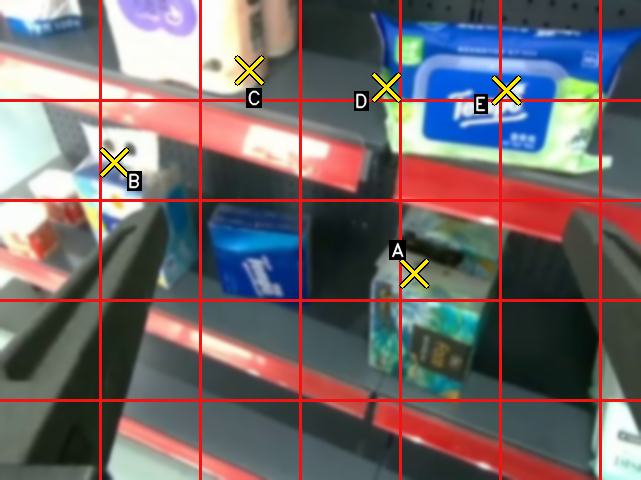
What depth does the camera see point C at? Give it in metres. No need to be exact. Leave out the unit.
0.50

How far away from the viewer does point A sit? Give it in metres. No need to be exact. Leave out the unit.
0.61

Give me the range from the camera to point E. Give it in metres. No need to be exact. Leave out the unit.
0.39

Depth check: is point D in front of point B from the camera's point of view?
yes

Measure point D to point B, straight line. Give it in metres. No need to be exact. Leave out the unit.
0.49

